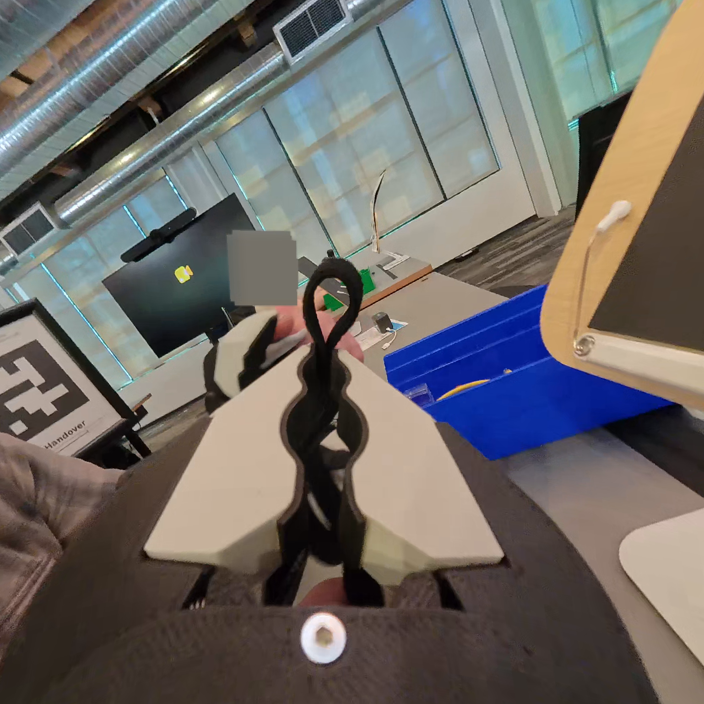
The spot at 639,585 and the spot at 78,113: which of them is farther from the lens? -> spot at 78,113
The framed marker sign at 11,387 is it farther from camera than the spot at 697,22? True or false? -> true
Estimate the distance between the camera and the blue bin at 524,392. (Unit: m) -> 0.379
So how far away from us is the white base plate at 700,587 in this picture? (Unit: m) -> 0.233
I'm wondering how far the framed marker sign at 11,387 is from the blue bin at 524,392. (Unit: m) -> 0.833
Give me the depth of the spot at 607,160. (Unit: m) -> 0.266
